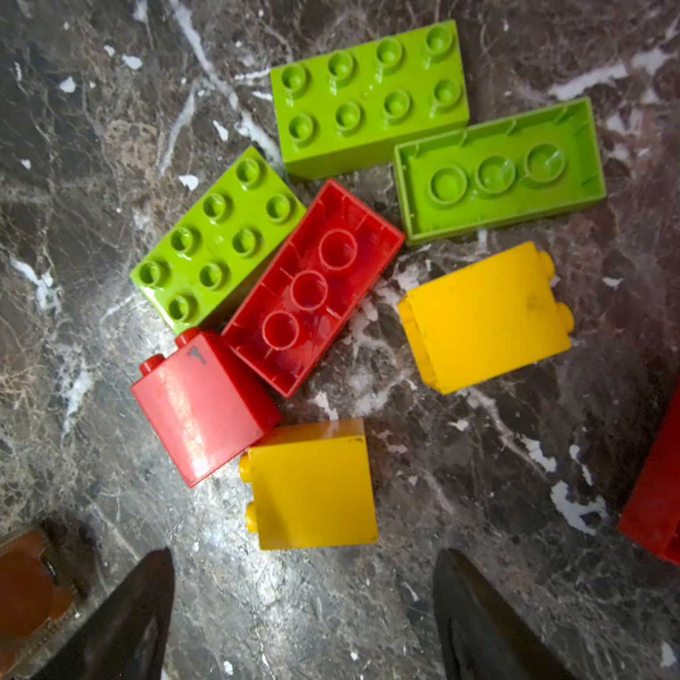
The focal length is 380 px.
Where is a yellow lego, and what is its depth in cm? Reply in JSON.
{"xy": [483, 319], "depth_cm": 11.4}
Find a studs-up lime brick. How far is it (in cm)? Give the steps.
Pixel: (374, 95)
Edge pixels: (278, 129), (464, 79)
Apparent size = sqrt((464 - 278)^2 + (129 - 79)^2) = 193 px
Real size: about 6.2 cm
Distance from the camera = focal length * real size / apparent size = 380 * 6.2 / 193 = 12.2 cm
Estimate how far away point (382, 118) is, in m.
0.127
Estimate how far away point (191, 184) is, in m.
0.159
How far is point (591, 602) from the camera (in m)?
0.140
